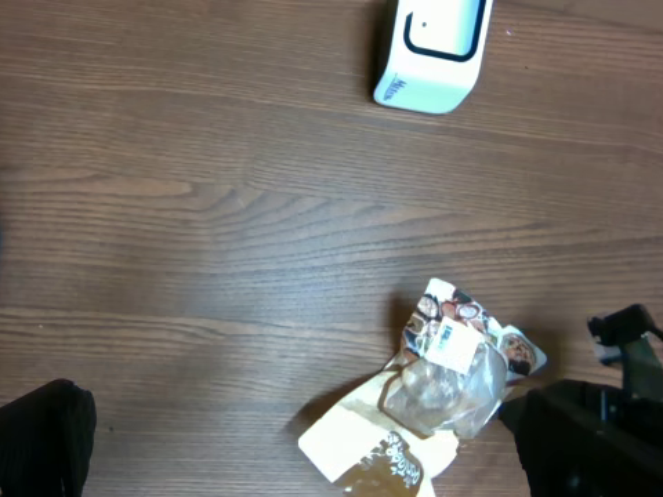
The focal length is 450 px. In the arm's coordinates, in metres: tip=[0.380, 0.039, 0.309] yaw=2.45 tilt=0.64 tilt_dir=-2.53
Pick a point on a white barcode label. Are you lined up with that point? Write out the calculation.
White barcode label: at (450, 352)
Going straight down, the gripper lands at: (228, 342)
Error right in the picture ≈ 0.188 m
Error up in the picture ≈ -0.006 m
Picture right, in the arm's axes = (cos(yaw), sin(yaw)) = (cos(2.45), sin(2.45)) = (-0.770, 0.638)
Picture up, in the arm's axes = (-sin(yaw), cos(yaw)) = (-0.638, -0.770)
Move = error right × picture right + error up × picture up = 0.188 × (-0.770, 0.638) + (-0.006) × (-0.638, -0.770) = (-0.141, 0.125) m
Goal = tip + move = (0.380, 0.039) + (-0.141, 0.125) = (0.239, 0.164) m
Length of the move = √((-0.141)² + 0.125²) = 0.188 m
Lined up (within 0.02 m)? 0.188 ≥ 0.02, so no
